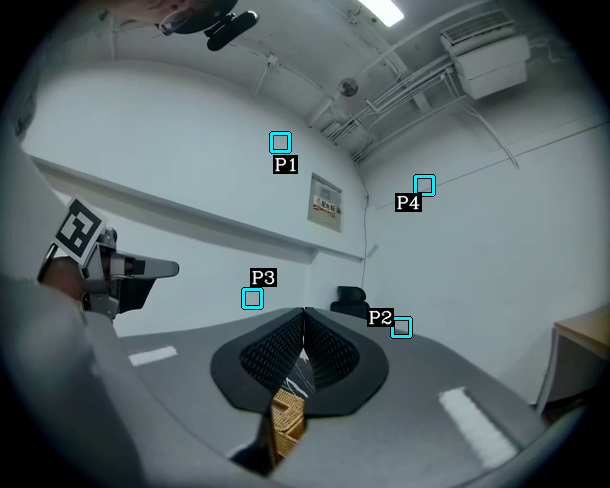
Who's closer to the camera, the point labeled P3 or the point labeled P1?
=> Looks like the point labeled P3.
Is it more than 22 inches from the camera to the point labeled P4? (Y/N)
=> Y
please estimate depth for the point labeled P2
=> It's roughly 42.1 inches from the lens.
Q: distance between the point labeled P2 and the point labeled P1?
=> ~81.6 inches
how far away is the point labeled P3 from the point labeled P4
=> Roughly 74.9 inches in a straight line.
